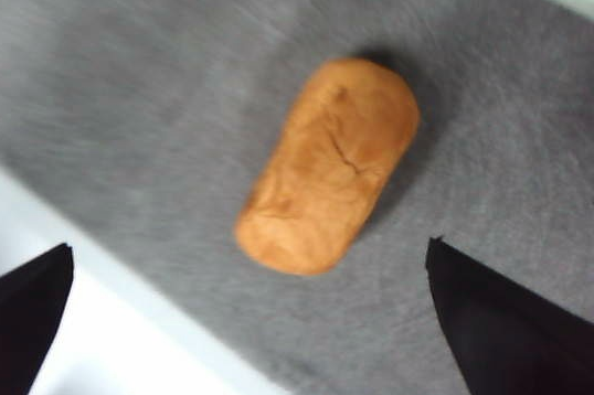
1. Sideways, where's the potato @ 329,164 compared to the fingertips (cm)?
2.8 cm to the right
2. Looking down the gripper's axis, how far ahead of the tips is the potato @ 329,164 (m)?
0.061 m
